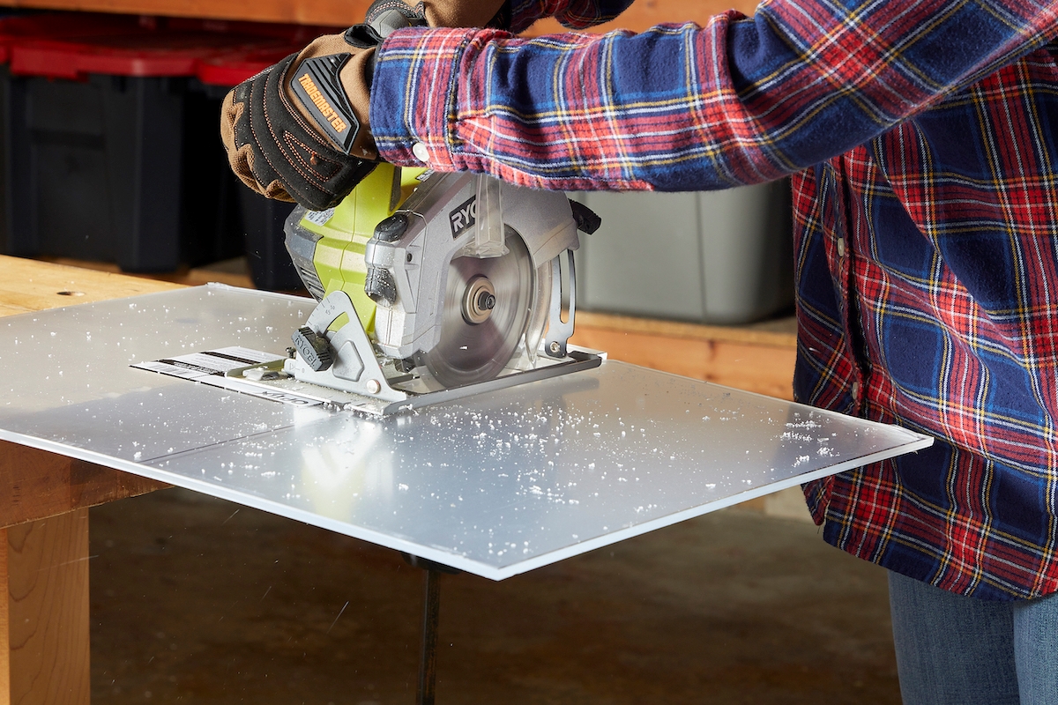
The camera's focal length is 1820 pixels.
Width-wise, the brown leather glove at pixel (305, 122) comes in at 0.1 meters.
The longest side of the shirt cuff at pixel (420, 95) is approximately 0.1 meters.
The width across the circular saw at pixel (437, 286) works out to 0.2 meters.
